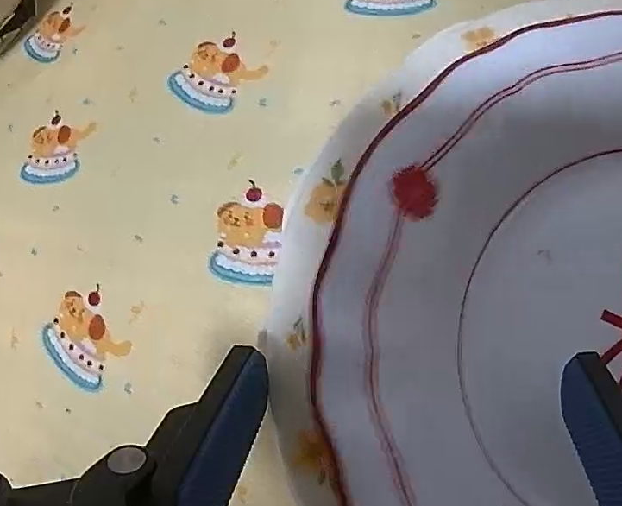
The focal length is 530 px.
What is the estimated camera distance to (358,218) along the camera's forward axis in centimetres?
12.0

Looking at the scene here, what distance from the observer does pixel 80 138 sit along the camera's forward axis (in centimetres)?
21.7

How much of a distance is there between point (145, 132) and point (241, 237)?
0.067 m

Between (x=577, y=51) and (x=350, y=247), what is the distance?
0.082m

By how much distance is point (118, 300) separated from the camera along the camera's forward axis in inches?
7.47

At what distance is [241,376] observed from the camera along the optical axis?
0.105 meters

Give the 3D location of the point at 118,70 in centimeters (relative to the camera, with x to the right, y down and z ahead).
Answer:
(-9.2, -8.1, 22.4)

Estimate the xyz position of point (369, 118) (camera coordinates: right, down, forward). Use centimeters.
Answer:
(1.4, -3.4, 13.0)

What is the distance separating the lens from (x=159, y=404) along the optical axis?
175mm

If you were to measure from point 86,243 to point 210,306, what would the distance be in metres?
0.063

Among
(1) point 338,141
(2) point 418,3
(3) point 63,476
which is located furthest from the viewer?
(2) point 418,3

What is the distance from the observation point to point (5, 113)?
238mm

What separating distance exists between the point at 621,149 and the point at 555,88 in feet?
0.084

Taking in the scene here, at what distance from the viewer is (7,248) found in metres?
0.212

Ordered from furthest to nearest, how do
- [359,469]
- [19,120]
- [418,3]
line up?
[19,120], [418,3], [359,469]

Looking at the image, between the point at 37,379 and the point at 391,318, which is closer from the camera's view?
the point at 391,318

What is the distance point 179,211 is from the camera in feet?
0.635

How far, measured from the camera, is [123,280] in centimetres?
19.2

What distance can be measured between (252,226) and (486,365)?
0.096 metres

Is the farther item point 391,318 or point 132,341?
point 132,341

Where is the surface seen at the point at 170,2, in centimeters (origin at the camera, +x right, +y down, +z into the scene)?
(-7.2, -11.7, 23.0)
